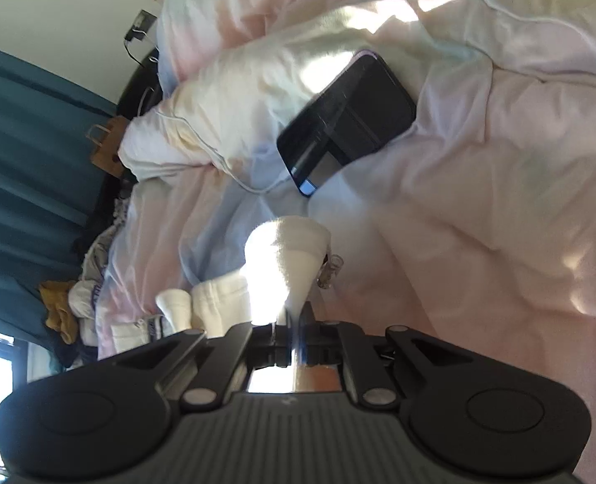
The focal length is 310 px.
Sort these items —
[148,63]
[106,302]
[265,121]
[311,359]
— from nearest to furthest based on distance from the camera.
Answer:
[311,359] < [265,121] < [106,302] < [148,63]

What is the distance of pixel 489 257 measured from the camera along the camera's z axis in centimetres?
14.8

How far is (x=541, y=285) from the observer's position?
0.388 feet

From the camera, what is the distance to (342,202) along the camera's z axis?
24.2cm

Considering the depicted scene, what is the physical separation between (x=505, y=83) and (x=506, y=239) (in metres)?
0.11

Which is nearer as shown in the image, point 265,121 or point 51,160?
point 265,121

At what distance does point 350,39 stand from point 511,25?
144mm

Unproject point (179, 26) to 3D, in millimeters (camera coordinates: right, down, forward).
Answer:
(-214, -393, 430)

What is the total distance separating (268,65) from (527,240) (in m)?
0.26

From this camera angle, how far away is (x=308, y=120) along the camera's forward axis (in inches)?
10.67

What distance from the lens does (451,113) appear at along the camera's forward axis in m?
0.18

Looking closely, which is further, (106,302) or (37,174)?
(37,174)

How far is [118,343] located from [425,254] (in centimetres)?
42.0

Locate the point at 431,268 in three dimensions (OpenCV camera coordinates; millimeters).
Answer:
(78, 16, 168)

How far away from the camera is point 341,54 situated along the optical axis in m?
0.23

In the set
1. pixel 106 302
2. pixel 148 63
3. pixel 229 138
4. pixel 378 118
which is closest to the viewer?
pixel 378 118

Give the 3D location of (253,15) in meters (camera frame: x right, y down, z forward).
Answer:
(-0.069, -0.366, 0.397)

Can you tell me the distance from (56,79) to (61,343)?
144.8 centimetres

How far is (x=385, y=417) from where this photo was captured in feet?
0.17

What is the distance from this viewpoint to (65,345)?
0.95 metres

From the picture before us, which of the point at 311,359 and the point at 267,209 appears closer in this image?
the point at 311,359

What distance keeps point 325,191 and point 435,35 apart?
170 mm

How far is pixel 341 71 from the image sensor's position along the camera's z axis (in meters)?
0.23
